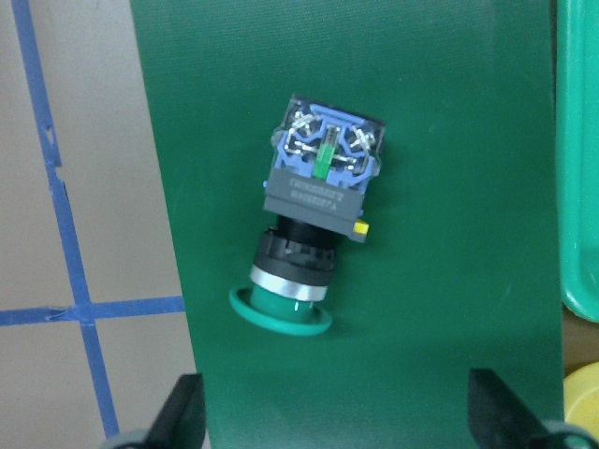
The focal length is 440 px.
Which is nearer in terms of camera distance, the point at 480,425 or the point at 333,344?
the point at 480,425

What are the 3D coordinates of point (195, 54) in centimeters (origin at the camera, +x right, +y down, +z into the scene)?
(-4.0, -6.5, 16.5)

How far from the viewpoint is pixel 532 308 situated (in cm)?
17.0

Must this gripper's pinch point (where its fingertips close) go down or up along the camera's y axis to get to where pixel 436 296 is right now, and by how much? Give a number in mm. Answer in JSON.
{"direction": "up", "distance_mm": 29}

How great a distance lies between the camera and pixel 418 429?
0.183 meters

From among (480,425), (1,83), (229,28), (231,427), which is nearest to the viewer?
(480,425)

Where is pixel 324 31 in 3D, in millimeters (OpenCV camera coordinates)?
(8, -71, 161)

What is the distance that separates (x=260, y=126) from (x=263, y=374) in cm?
10.3

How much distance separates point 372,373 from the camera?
18.1 cm

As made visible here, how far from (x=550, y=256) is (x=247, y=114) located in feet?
0.420

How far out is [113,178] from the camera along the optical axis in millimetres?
249

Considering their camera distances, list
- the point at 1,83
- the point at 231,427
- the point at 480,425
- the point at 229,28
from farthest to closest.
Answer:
the point at 1,83 > the point at 231,427 > the point at 229,28 > the point at 480,425

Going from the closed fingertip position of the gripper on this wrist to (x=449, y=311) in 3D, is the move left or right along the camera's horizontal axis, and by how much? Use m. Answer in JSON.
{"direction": "right", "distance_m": 0.047}

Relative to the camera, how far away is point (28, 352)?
27.3cm

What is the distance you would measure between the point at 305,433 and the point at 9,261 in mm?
206

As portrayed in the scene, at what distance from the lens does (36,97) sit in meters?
0.245

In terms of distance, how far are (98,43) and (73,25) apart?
0.056 feet

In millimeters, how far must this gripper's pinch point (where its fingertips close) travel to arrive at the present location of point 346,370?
23

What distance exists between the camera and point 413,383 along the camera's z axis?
0.180 metres

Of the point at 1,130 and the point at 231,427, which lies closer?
the point at 231,427

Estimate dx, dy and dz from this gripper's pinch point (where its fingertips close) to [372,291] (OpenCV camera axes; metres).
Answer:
(0.017, -0.031, 0.015)

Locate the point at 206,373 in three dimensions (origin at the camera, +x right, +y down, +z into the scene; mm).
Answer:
(-41, 64, 186)

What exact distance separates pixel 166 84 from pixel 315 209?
0.254 feet

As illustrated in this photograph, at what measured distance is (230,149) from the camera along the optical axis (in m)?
0.170

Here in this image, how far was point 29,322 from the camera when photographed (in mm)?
269

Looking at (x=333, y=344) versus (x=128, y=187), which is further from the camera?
(x=128, y=187)

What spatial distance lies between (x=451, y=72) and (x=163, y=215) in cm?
17.0
